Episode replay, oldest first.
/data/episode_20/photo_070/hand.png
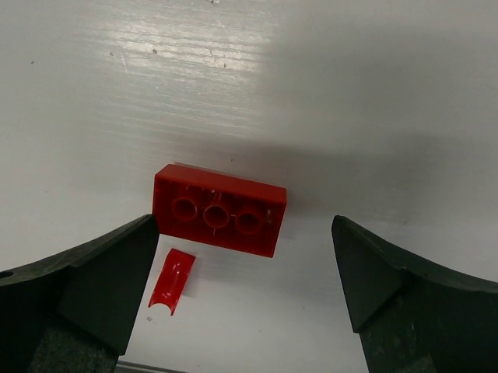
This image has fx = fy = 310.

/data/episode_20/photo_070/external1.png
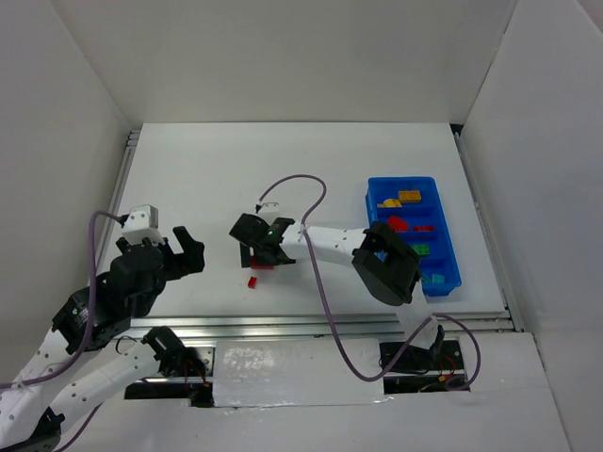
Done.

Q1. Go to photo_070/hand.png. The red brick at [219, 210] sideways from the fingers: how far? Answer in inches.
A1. 0.5 inches to the left

